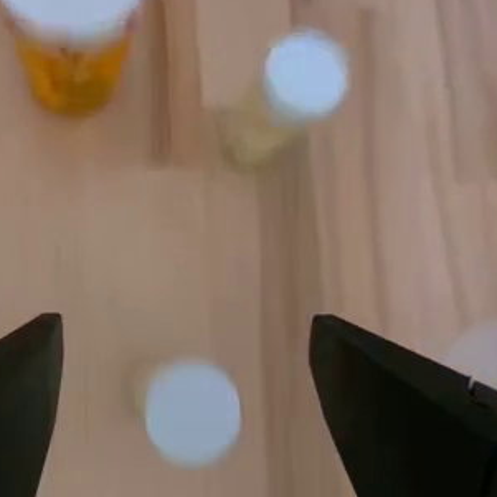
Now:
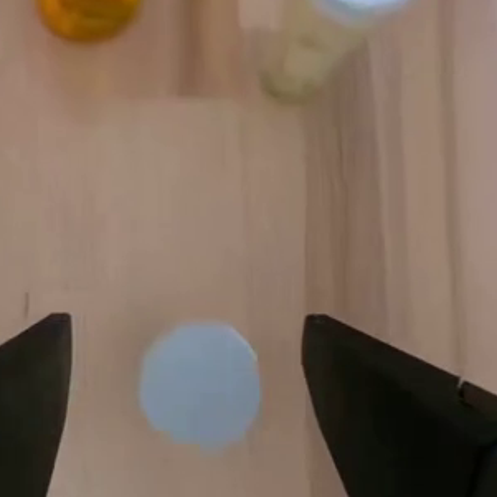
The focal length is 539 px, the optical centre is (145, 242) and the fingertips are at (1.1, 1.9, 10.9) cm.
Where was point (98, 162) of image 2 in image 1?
[84, 218]
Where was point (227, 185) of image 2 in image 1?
[195, 238]
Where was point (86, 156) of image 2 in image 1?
[74, 212]
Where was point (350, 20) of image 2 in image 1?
[295, 115]
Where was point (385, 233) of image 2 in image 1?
[325, 277]
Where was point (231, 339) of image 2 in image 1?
[206, 364]
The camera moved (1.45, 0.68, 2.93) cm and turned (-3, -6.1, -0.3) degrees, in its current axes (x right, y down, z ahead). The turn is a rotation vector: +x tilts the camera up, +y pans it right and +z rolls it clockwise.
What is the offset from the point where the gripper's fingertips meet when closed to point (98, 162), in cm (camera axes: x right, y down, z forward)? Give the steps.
Same point in image 1: (84, 218)
Lens distortion: small
Corrected for the turn = (84, 218) rotated by (3, 6.1, 0.3) degrees = (142, 190)
Parallax in x = 142 - 98 = 44 px
Pixels from centre = 142 - 145 = -3 px
Depth = (focal length * move right - pixels from centre * move ahead) / parallax = (539 * 1.45 - (-3) * 2.93) / 44 = (781.55 - (-8.79)) / 44 = 790.34 / 44 = 18.0 cm
Right of the camera = (x - centre x) * depth / focal length = (98 - 145) * 18.0 / 539 = -1.6 cm
Down from the camera = (y - centre y) * depth / focal length = (162 - 242) * 18.0 / 539 = -2.7 cm
From the fingertips = (right, down, depth) - fingertips = (-1.6, -2.7, 18.0) - (1.1, 1.9, 10.9) = (-2.7, -4.6, 7.1) cm
If I closed now, would that point be between the fingertips? no
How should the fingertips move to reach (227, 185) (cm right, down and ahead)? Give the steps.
Same point in image 1: (195, 238)
Lens distortion: small
Corrected for the turn = (195, 238) rotated by (3, 6.1, 0.3) degrees = (254, 210)
Parallax in x = 254 - 227 = 27 px
Pixels from centre = 254 - 145 = 109 px
Depth = (focal length * move right - pixels from centre * move ahead) / parallax = (539 * 1.45 - 109 * 2.93) / 27 = (781.55 - 319.37) / 27 = 462.18 / 27 = 17.1 cm
Right of the camera = (x - centre x) * depth / focal length = (227 - 145) * 17.1 / 539 = 2.6 cm
Down from the camera = (y - centre y) * depth / focal length = (185 - 242) * 17.1 / 539 = -1.8 cm
From the fingertips = (right, down, depth) - fingertips = (2.6, -1.8, 17.1) - (1.1, 1.9, 10.9) = (1.5, -3.7, 6.2) cm
If I closed now, would that point be between the fingertips? no
